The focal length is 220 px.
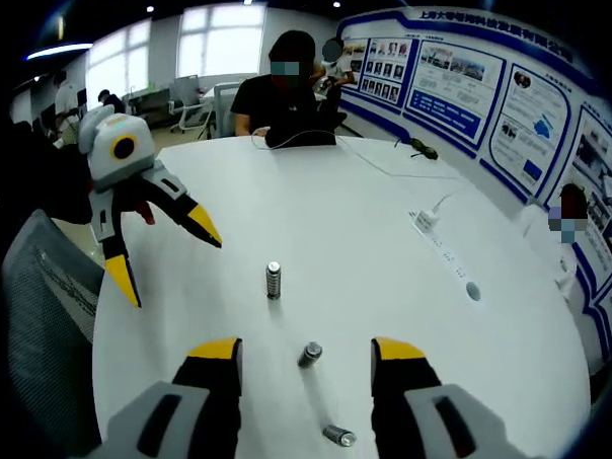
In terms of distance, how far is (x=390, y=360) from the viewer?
0.071 metres

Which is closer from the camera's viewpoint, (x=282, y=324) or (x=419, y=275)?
(x=282, y=324)

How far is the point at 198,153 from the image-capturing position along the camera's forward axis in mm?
524

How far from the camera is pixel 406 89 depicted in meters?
2.065

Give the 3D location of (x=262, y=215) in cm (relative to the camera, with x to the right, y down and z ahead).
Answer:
(-7.2, -2.4, 35.5)

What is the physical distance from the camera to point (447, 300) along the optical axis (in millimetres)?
266

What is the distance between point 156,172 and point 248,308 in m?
0.189

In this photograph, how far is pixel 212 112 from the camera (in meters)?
1.694

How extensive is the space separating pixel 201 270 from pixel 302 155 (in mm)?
420

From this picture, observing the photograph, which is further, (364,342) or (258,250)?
(258,250)

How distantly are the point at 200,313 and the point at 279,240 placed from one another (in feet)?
0.511

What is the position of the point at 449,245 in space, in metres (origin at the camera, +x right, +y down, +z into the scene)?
(0.293, 0.030, 0.365)

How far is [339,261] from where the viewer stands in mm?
301

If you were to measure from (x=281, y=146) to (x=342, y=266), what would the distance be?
0.438 metres

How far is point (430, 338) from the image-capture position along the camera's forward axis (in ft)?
0.717

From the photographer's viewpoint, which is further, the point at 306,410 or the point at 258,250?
the point at 258,250

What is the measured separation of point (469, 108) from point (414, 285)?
2.181m

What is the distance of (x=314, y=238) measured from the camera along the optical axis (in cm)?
32.9

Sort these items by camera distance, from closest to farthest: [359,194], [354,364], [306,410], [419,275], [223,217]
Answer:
[306,410]
[354,364]
[419,275]
[223,217]
[359,194]

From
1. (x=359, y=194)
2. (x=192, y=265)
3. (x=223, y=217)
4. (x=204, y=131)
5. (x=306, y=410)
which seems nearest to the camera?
(x=306, y=410)

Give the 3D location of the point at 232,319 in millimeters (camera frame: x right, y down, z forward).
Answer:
(-83, 101, 216)

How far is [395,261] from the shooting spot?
31.5cm

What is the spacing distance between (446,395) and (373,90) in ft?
11.669
